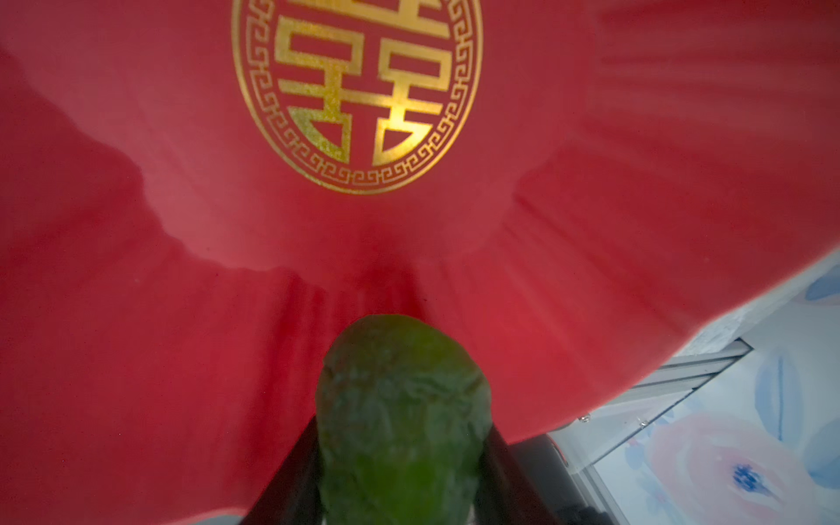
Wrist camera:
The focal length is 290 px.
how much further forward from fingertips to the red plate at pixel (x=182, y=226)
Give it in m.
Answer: 0.018 metres.
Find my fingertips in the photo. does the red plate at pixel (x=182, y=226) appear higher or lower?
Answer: Higher.
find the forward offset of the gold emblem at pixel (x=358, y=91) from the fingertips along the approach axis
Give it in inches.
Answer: 0.9 inches.
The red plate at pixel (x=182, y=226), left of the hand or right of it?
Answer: Left.
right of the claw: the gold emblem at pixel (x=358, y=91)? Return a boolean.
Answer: False
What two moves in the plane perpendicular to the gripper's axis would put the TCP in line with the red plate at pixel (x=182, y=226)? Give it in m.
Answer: 0.064 metres left, 0.058 metres up.
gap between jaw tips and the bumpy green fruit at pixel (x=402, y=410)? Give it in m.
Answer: 0.031 metres.
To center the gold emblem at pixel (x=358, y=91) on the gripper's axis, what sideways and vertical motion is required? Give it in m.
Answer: 0.012 metres left, 0.091 metres up.
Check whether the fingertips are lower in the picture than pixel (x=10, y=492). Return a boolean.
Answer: False.
